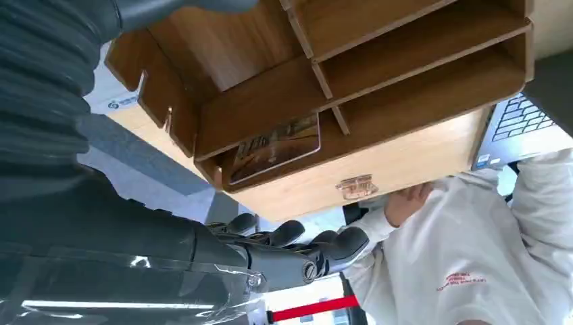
- pixel [215, 126] further from lens than pixel [444, 188]
Answer yes or no.
- No
- Which of these two is further from the camera: pixel [540, 268], pixel [184, 202]?
- Looks like pixel [184, 202].
- Distance from pixel [223, 166] to pixel [507, 302]?
- Roughly 871 millimeters in a straight line.
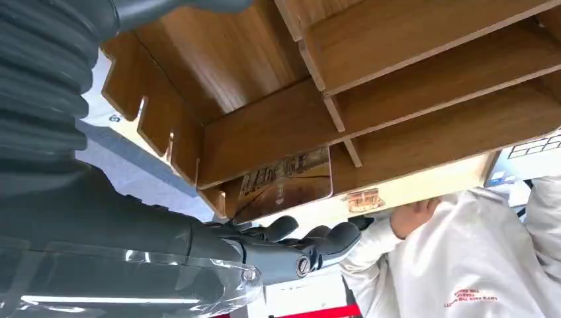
- pixel [493, 209] further from lens than pixel [346, 169]
Answer yes or no.
- Yes
- Which of these two is further from the camera: pixel [229, 139], pixel [354, 277]?
- Looks like pixel [354, 277].
- Distance from pixel [421, 195] to pixel [533, 249]?
- Roughly 481 millimeters in a straight line.
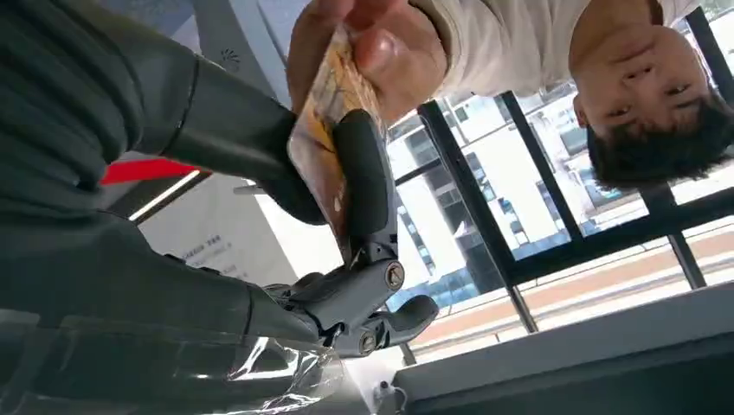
- pixel [465, 120] further from lens than pixel [256, 71]
Answer yes or no.
- Yes
- Distance from pixel [156, 222] to pixel [465, 120]?
- Roughly 3006 millimeters in a straight line.
